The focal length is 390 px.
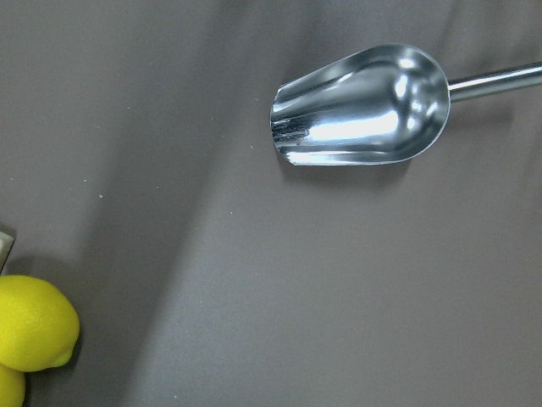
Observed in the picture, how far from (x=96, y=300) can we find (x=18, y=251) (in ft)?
0.27

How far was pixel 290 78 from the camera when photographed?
362mm

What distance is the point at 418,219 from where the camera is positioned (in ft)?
1.23

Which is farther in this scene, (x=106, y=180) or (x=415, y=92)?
(x=106, y=180)

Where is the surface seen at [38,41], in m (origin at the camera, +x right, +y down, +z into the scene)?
(-0.209, -0.143, 0.349)

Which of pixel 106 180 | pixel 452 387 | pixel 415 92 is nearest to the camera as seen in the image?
pixel 415 92

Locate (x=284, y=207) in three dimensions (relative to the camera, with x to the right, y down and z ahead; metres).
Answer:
(0.011, 0.005, 0.368)

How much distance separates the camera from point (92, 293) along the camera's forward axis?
36.3cm

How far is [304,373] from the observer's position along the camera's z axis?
378 mm

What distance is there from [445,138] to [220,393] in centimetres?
32.4

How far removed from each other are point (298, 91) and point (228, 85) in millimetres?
66

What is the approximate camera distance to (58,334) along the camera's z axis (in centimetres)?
31.6

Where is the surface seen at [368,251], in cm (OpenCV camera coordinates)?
(9.3, 4.7, 37.5)

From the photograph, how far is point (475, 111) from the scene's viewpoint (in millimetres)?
373

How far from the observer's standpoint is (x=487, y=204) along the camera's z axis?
1.243 ft

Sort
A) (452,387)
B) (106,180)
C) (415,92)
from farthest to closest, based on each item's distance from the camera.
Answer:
(452,387), (106,180), (415,92)

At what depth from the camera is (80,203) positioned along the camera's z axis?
1.175ft

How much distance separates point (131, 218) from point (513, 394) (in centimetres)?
41.3

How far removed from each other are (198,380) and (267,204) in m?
0.18

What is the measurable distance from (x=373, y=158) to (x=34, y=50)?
0.32 metres

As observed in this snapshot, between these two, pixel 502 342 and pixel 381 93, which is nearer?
pixel 381 93

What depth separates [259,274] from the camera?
37.0 centimetres

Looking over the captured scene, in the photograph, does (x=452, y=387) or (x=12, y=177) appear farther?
(x=452, y=387)
